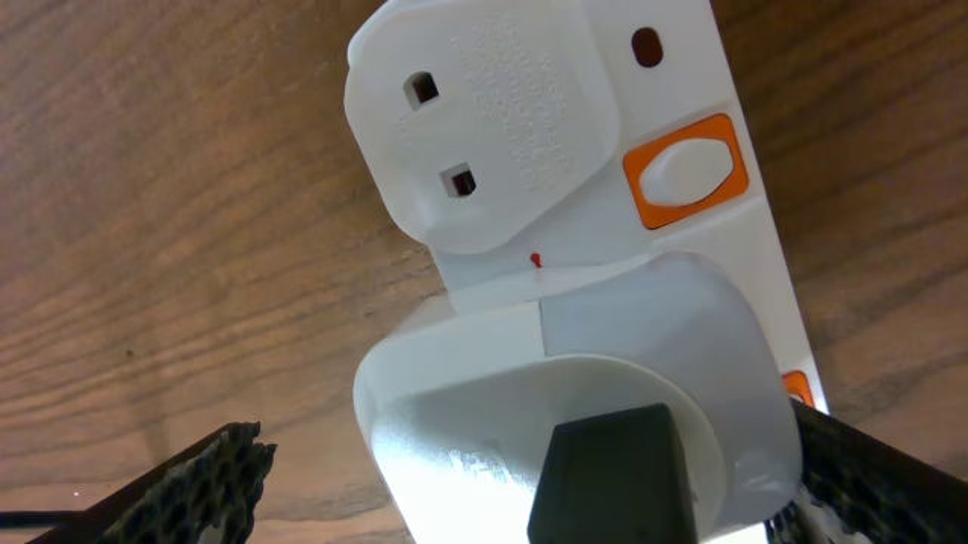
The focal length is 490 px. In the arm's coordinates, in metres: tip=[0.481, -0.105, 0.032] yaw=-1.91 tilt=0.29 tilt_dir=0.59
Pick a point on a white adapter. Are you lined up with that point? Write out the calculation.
White adapter: at (546, 114)
Spot straight below the gripper: (478, 449)
Offset right in the image ≈ 0.010 m
Offset up in the image ≈ 0.063 m
Image right, in the arm's axes = (cos(yaw), sin(yaw)) = (cos(-1.91), sin(-1.91)) = (-0.333, -0.943)
Image up, in the arm's axes = (-sin(yaw), cos(yaw)) = (0.943, -0.333)
Move = offset right × image right + offset up × image up = 0.010 × (-0.333, -0.943) + 0.063 × (0.943, -0.333) = (0.056, -0.030) m
Goal = tip + move = (0.481, -0.105) + (0.056, -0.030) = (0.537, -0.135) m
Length of the move = √(0.056² + (-0.030)²) = 0.064 m
Lined up (within 0.02 m)? 0.064 ≥ 0.02, so no
